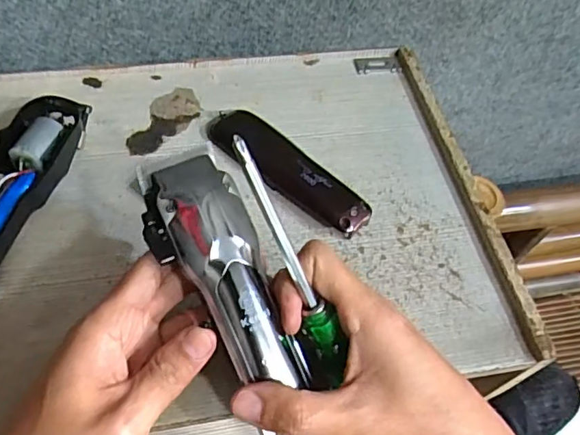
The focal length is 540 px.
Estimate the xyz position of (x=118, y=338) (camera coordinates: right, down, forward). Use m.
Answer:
(-0.087, 0.061, 0.270)

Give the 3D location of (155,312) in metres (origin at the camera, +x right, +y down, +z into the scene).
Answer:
(-0.076, 0.054, 0.303)

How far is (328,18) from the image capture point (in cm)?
51.9

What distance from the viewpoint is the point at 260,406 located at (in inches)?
10.55

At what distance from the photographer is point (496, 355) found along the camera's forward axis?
14.23 inches

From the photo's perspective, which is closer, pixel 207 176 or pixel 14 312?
pixel 207 176

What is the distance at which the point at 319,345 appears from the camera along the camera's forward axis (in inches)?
11.56

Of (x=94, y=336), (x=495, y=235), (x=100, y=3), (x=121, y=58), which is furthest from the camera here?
(x=121, y=58)

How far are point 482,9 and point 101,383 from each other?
50.2 cm

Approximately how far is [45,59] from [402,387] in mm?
412

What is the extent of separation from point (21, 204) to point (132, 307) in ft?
0.44

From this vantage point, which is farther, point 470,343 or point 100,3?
point 100,3

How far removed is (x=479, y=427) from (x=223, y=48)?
1.280ft

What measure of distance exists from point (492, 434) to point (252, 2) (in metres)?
0.39

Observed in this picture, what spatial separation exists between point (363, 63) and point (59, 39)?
27.2cm

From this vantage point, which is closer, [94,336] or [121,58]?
[94,336]

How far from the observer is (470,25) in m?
0.57

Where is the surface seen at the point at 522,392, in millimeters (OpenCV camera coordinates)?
(343, 259, 824)

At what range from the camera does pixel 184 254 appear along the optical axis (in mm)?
284

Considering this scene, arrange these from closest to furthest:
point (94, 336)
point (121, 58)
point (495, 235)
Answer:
point (94, 336)
point (495, 235)
point (121, 58)

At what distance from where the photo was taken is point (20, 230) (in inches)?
14.36

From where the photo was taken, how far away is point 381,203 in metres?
0.42

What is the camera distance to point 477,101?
674 millimetres
